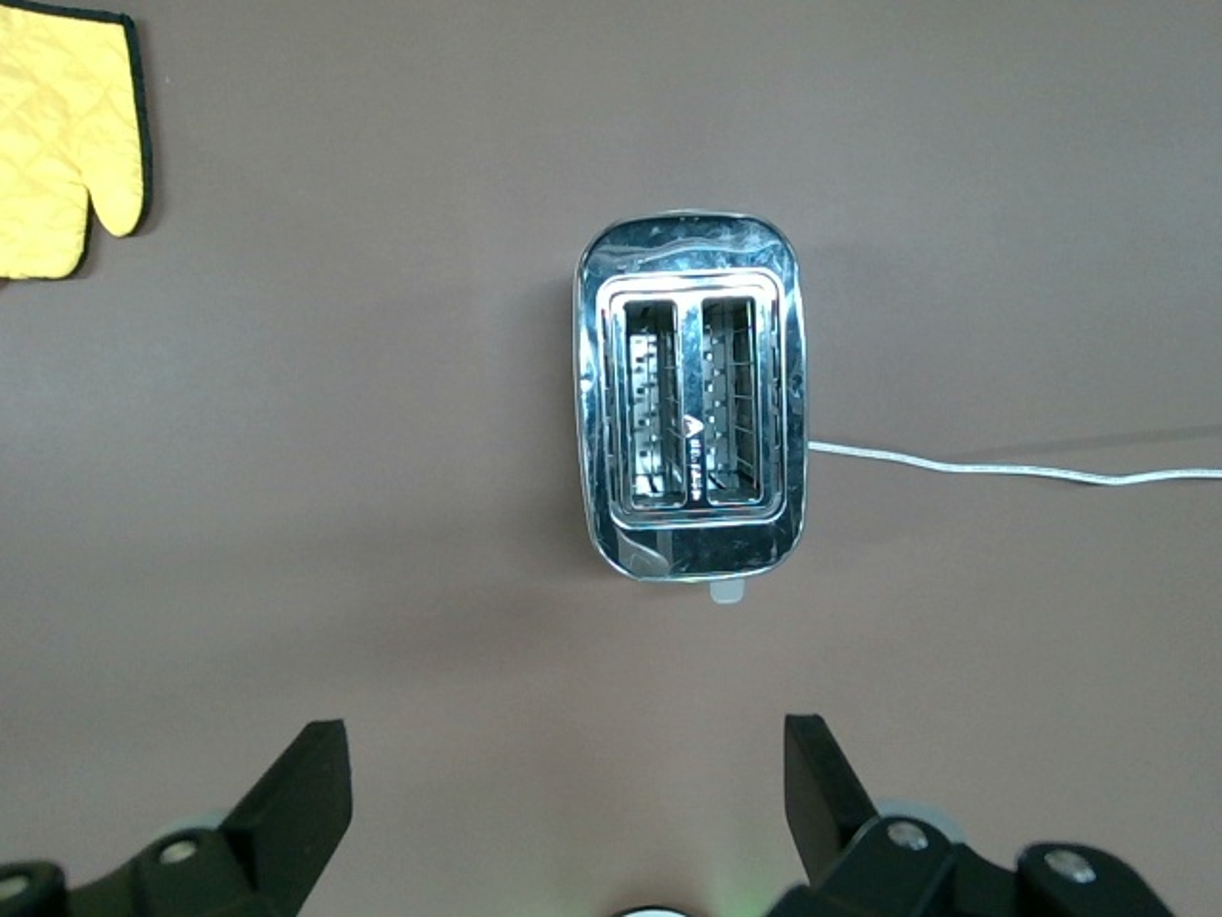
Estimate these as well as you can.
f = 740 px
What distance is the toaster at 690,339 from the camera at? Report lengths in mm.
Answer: 496
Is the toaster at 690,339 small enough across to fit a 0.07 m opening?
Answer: No
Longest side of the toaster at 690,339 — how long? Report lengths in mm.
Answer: 250
